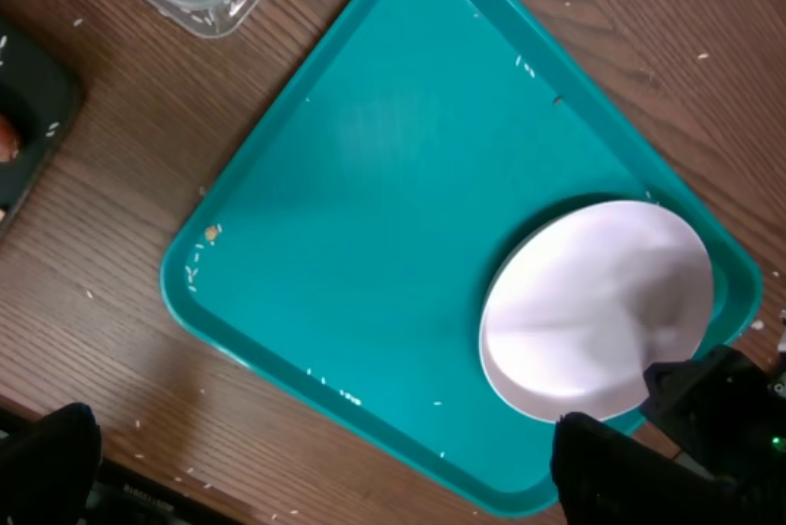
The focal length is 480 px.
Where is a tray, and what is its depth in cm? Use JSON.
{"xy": [438, 136], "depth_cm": 32.5}
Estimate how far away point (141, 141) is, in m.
0.30
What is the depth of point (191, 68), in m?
0.29
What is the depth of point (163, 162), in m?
0.31
